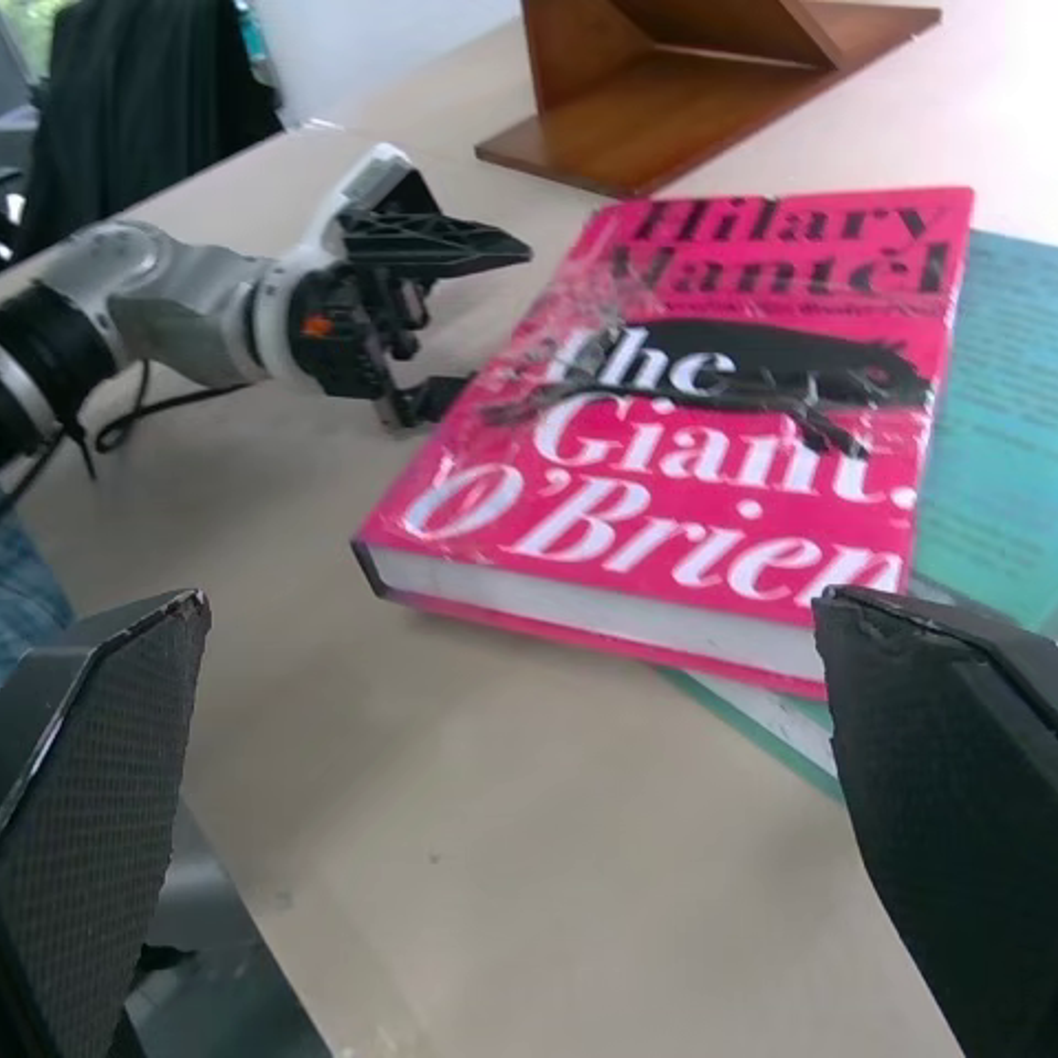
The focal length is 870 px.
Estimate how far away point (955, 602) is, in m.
0.226
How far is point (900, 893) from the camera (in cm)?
8.0
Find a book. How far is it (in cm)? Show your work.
Pixel: (688, 450)
Edges: (483, 368), (923, 449)
Apparent size = sqrt((923 - 483)^2 + (449 - 368)^2) = 447 px
True size ≈ 14.3 cm
Depth = focal length * true size / apparent size = 870 * 14.3 / 447 = 27.8 cm
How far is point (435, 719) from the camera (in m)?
0.268
